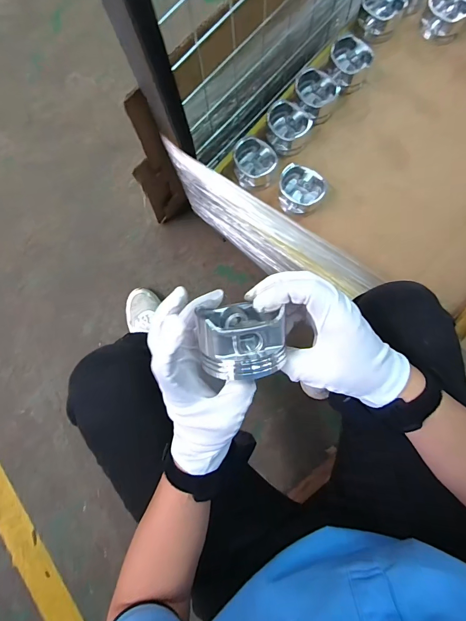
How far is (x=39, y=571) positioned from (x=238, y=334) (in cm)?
90.3

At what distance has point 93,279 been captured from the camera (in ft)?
2.870

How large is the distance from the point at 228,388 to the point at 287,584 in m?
0.181

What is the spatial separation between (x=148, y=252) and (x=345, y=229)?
1.637ft

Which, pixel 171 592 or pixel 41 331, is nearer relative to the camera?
pixel 171 592

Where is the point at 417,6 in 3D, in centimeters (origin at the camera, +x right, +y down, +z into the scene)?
(33.2, -54.7, 62.2)

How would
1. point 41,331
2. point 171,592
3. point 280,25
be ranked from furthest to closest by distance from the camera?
point 41,331 → point 280,25 → point 171,592

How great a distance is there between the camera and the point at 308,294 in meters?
0.286

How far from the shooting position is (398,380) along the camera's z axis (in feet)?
0.984

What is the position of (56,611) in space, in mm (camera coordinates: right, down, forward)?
(-396, 676, 778)

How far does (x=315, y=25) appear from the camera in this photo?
0.582 m

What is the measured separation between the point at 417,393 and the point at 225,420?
0.172 metres

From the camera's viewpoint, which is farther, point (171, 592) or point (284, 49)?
point (284, 49)

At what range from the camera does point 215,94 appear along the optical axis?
1.694 feet

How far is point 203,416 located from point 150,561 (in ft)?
0.560

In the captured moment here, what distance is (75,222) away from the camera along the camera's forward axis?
3.028ft

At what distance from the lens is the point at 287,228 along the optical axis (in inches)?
19.60

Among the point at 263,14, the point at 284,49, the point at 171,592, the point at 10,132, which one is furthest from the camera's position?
the point at 10,132

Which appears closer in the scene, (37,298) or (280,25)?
(280,25)

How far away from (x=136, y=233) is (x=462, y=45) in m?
0.764

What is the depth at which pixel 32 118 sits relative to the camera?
0.972 m

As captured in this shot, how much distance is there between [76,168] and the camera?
942 millimetres

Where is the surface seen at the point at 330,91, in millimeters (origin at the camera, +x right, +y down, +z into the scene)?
(170, -383, 607)
